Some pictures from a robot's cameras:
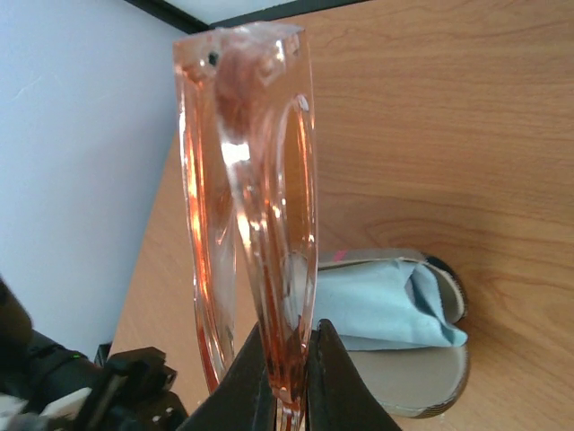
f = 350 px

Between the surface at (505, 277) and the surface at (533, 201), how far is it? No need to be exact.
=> 5 cm.
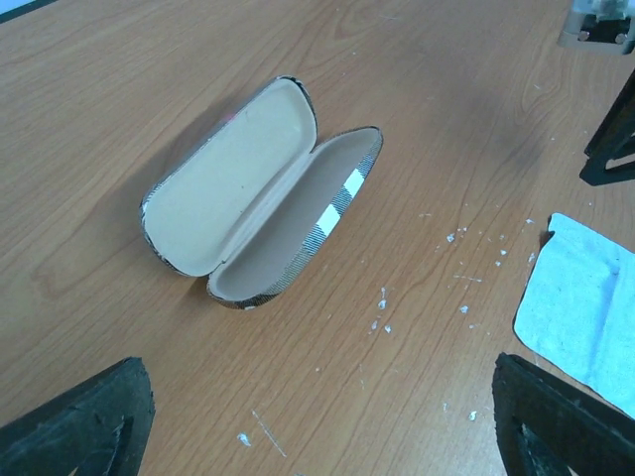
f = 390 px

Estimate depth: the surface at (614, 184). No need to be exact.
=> 36 cm.
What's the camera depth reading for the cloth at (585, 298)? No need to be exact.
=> 29 cm.
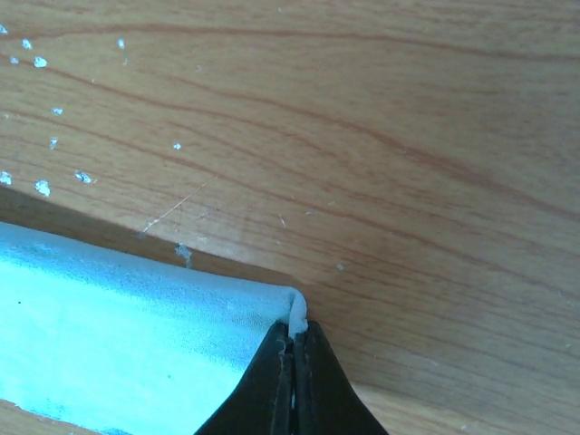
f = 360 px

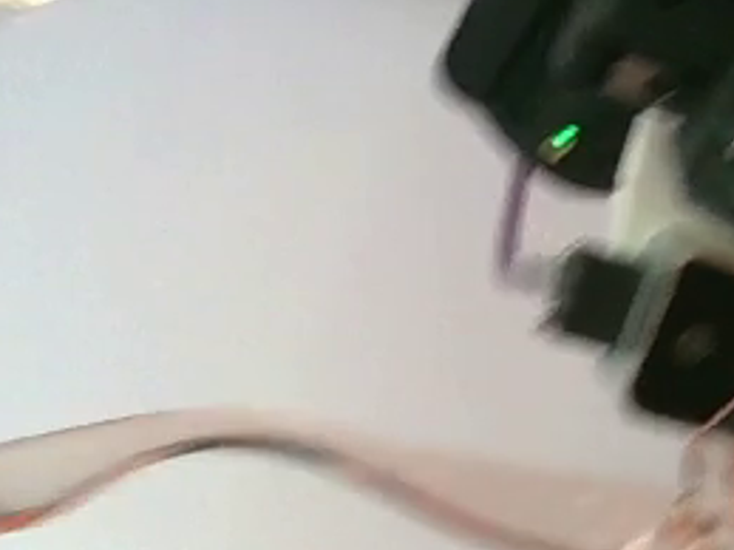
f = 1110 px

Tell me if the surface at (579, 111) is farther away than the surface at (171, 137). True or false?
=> False.
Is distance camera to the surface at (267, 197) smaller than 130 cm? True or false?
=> True.
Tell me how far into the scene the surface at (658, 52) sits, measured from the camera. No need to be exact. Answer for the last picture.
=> 22 cm.
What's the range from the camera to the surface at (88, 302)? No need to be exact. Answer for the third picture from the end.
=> 22 cm.
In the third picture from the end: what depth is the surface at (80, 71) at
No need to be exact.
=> 30 cm.
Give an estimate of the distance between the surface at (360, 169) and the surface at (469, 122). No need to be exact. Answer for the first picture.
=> 9 cm.
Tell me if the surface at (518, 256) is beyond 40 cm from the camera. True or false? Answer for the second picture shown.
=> False.
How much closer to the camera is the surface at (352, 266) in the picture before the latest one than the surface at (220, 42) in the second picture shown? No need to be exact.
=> 26 cm.
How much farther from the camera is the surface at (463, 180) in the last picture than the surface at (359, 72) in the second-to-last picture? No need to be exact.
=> 65 cm.
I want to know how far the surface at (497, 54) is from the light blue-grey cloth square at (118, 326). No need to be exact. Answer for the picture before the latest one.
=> 12 cm.
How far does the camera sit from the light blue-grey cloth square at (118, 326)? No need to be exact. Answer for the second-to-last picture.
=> 10 cm.
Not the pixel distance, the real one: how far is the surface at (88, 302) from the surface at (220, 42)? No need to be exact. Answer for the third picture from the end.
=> 25 cm.
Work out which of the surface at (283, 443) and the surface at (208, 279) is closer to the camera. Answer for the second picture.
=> The surface at (283, 443).
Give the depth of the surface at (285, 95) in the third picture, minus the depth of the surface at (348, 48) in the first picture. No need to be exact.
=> -26 cm.
